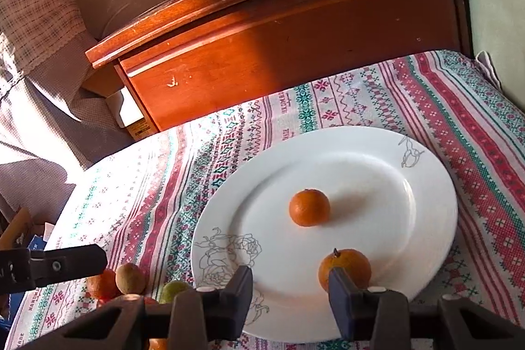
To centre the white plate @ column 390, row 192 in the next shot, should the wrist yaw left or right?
right
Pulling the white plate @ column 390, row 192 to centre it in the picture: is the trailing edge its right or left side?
right
